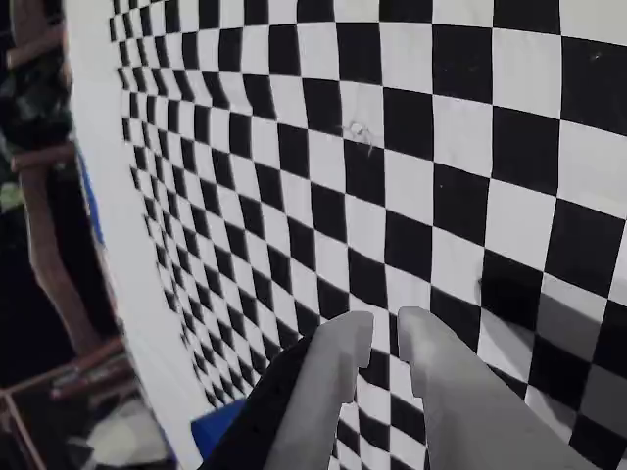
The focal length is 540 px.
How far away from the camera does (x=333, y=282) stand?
21.1 centimetres

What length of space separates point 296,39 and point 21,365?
121.8 centimetres

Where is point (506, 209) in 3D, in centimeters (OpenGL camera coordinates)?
(4.1, 0.6, -13.8)

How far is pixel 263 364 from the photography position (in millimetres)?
301

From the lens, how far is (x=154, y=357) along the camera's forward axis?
534 millimetres

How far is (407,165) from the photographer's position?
161 mm

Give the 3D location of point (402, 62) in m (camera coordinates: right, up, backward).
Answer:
(0.014, 0.049, -0.148)

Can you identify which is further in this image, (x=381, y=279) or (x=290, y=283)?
(x=290, y=283)

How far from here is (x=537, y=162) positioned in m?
0.126

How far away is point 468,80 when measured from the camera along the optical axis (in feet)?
0.438

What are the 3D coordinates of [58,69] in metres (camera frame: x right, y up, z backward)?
(-0.578, 0.319, -0.856)

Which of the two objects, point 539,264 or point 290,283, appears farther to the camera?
point 290,283

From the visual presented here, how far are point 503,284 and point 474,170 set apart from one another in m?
0.033

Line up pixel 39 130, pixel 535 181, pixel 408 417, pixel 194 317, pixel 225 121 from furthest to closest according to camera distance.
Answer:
1. pixel 39 130
2. pixel 194 317
3. pixel 225 121
4. pixel 408 417
5. pixel 535 181

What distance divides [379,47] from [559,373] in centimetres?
11.0

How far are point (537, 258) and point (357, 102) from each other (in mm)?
76

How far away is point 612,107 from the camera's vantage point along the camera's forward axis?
0.343ft

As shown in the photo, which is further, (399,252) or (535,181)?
(399,252)

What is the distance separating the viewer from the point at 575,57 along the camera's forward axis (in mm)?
107

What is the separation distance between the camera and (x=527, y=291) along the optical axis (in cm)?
14.0

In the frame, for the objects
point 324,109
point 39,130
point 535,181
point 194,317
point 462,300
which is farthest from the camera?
point 39,130

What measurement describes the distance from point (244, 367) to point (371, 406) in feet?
0.424

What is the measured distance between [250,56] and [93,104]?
0.302 m
